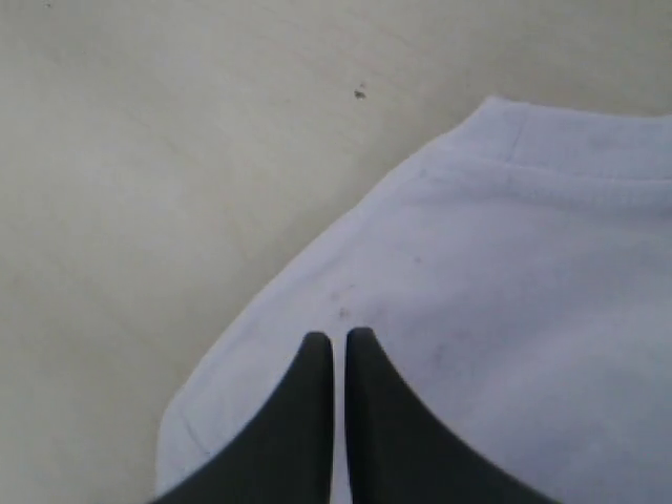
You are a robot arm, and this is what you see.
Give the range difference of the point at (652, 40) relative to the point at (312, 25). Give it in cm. -4.4 cm
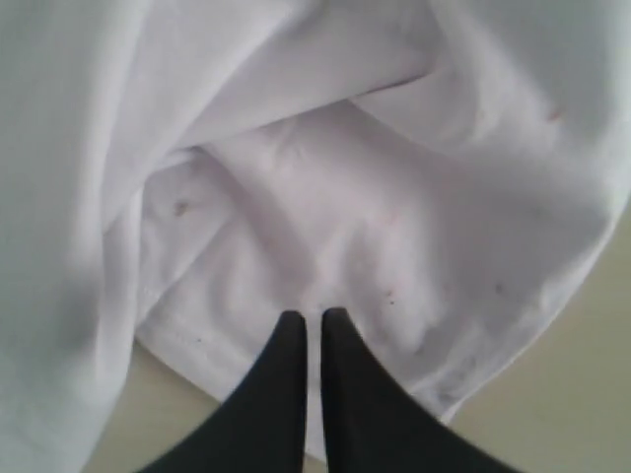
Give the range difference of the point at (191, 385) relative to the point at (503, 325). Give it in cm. 2.9 cm
